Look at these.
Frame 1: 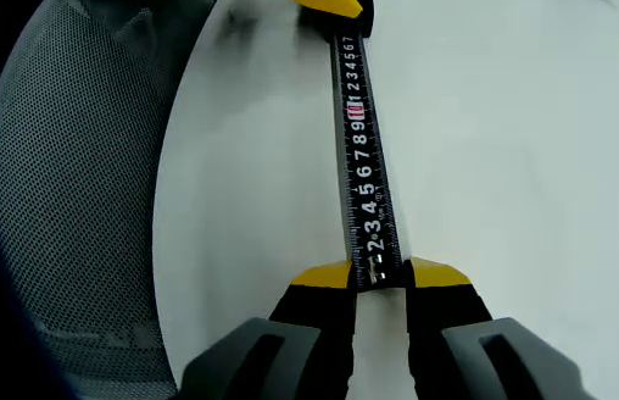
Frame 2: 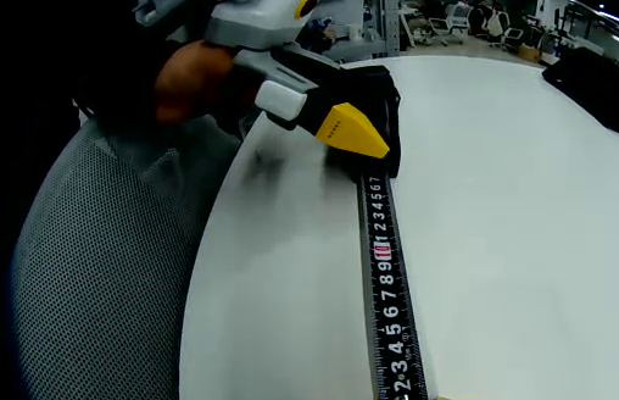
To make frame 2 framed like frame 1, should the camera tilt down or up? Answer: down
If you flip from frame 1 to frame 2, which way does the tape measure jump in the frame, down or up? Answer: down
